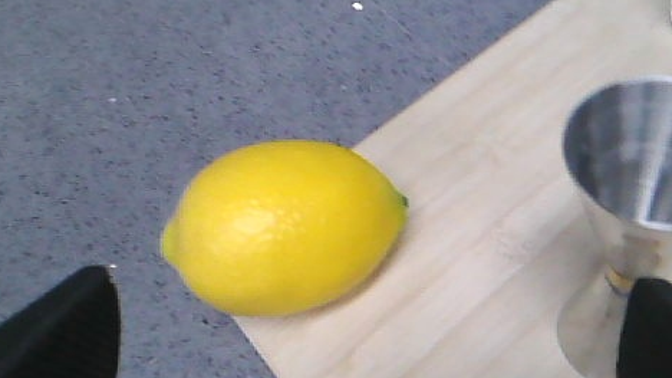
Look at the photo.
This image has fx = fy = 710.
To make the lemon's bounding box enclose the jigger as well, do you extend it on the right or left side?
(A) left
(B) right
B
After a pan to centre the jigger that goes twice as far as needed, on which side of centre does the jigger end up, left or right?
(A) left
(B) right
A
